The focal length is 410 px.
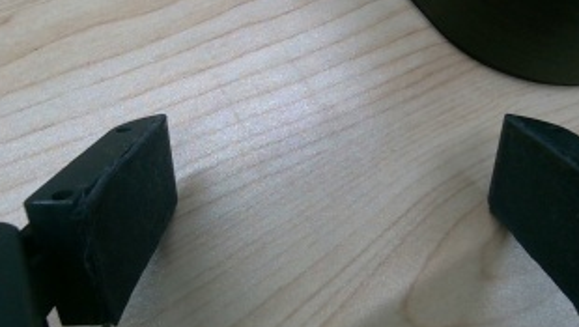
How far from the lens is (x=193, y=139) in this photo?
109 mm

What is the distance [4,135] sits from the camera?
0.111 metres

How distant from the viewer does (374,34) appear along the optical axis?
0.397 ft

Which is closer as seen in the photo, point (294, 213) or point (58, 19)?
point (294, 213)

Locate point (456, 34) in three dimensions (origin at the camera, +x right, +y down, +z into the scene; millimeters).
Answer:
(48, -37, 114)

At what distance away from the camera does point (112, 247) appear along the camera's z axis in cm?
6.9

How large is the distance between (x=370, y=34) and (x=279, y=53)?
29mm

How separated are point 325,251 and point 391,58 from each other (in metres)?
0.060

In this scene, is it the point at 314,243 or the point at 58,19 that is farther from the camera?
the point at 58,19

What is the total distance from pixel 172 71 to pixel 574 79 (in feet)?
0.372

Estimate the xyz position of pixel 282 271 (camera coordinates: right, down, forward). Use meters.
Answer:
(-0.001, 0.025, 0.095)

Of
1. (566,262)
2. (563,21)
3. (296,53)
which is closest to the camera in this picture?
(566,262)

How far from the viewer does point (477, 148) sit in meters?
0.106

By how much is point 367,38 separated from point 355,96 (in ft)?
0.069

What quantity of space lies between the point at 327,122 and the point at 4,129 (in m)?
0.087

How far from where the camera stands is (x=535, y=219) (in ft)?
0.252

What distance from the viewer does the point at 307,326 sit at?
91mm

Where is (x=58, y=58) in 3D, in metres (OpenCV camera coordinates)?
(-0.067, -0.031, 0.120)

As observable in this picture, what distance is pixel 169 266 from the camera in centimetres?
9.6

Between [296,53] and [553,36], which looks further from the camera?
[296,53]

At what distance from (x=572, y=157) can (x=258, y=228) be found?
67 mm

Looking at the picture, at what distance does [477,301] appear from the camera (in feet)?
0.299

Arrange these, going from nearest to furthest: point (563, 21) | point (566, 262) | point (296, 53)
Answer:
point (566, 262) → point (563, 21) → point (296, 53)
